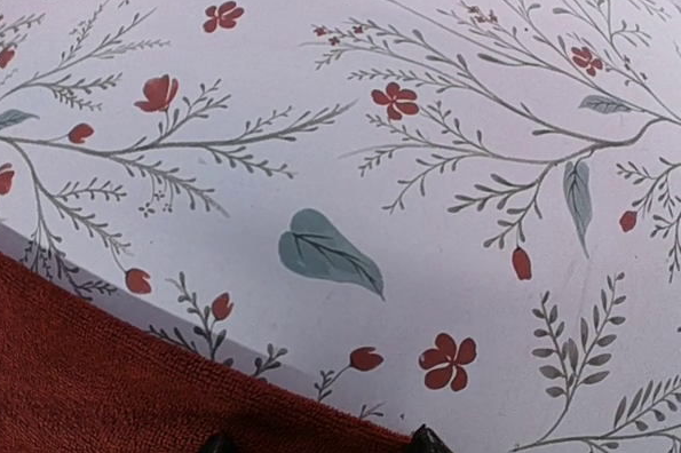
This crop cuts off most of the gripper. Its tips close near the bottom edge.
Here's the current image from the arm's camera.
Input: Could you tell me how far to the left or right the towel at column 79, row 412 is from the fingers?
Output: Left by 0.07 m.
